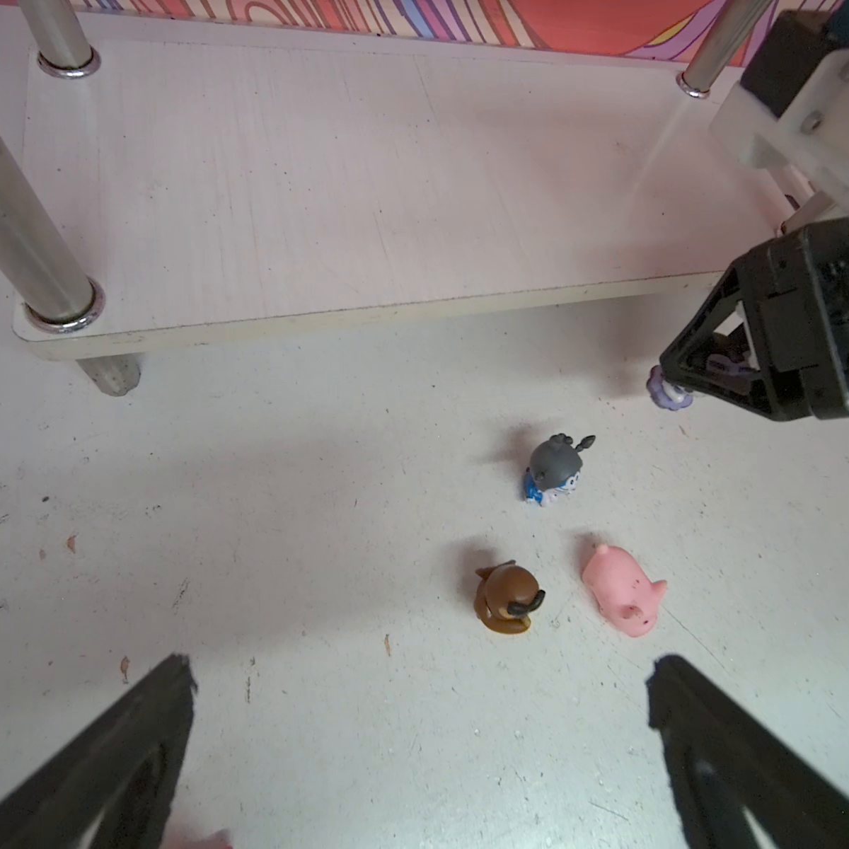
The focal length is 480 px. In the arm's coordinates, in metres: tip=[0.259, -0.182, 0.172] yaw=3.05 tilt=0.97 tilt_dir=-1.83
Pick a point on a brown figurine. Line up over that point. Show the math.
Brown figurine: pixel (509, 593)
Where the gripper would land: (343, 683)
Error right in the image ≈ 0.072 m
Error up in the image ≈ 0.036 m
Image right, in the arm's axes = (cos(yaw), sin(yaw)) = (cos(3.05), sin(3.05)) = (-0.996, 0.091)
Image up, in the arm's axes = (-sin(yaw), cos(yaw)) = (-0.091, -0.996)
Move = error right × image right + error up × image up = 0.072 × (-0.996, 0.091) + 0.036 × (-0.091, -0.996) = (-0.075, -0.029) m
New position = tip + move = (0.259, -0.182) + (-0.075, -0.029) = (0.184, -0.211) m
Distance to move = √((-0.075)² + (-0.029)²) = 0.080 m
Already lined up (within 0.02 m)? 0.080 ≥ 0.02, so no
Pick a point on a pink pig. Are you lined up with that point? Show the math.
Pink pig: pixel (618, 581)
Where the gripper would land: (343, 683)
Error right in the image ≈ 0.142 m
Error up in the image ≈ 0.046 m
Image right, in the arm's axes = (cos(yaw), sin(yaw)) = (cos(3.05), sin(3.05)) = (-0.996, 0.091)
Image up, in the arm's axes = (-sin(yaw), cos(yaw)) = (-0.091, -0.996)
Move = error right × image right + error up × image up = 0.142 × (-0.996, 0.091) + 0.046 × (-0.091, -0.996) = (-0.146, -0.033) m
New position = tip + move = (0.259, -0.182) + (-0.146, -0.033) = (0.113, -0.215) m
Distance to move = √((-0.146)² + (-0.033)²) = 0.150 m
Lined up (within 0.02 m)? 0.150 ≥ 0.02, so no
